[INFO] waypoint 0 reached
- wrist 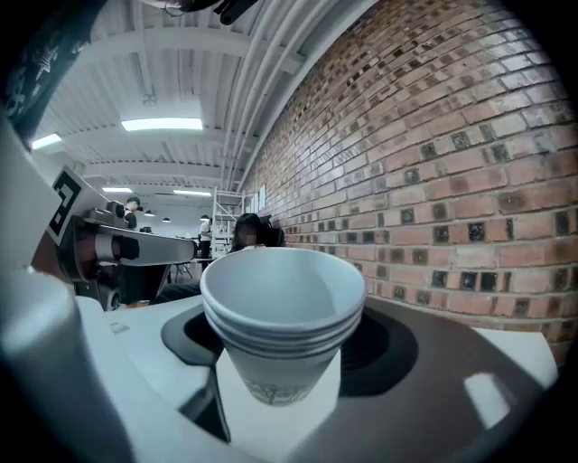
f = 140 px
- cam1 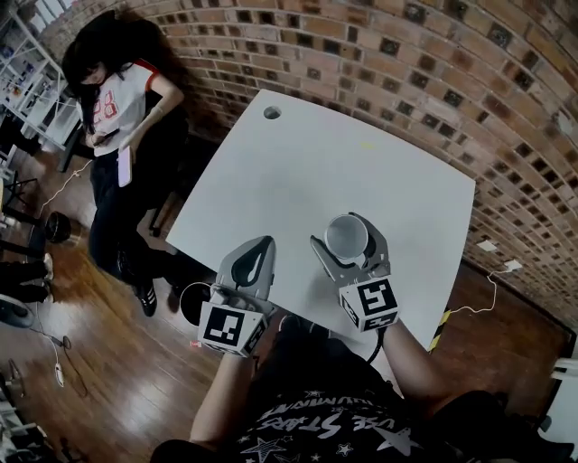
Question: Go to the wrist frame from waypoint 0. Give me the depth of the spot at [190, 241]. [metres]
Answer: Looks like 0.13 meters.

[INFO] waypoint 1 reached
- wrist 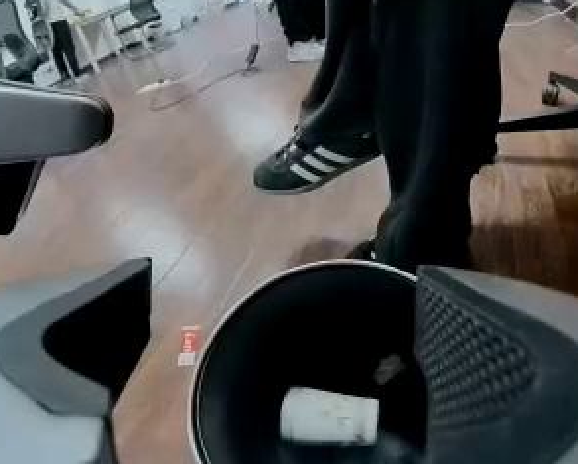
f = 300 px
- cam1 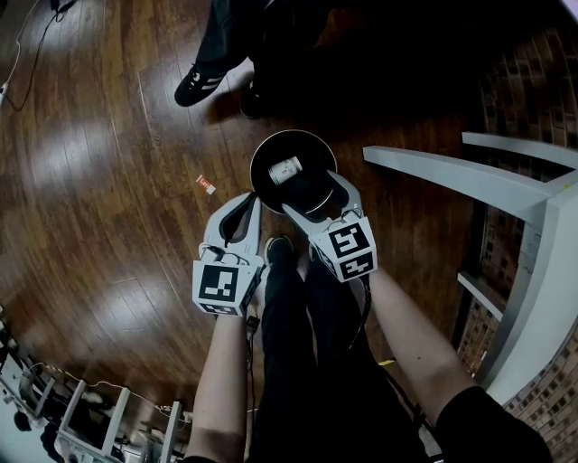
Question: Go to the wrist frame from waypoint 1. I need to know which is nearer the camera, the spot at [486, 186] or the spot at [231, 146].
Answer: The spot at [486, 186], it seems.

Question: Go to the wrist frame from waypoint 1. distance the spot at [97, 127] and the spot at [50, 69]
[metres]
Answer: Around 4.04 meters.

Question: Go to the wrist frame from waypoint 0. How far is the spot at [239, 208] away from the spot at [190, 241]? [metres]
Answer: Looks like 3.32 meters.

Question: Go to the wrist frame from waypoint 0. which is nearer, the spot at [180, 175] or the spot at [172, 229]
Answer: The spot at [180, 175], by the look of it.

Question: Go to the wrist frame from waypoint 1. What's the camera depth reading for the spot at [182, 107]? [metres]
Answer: Approximately 1.34 meters.

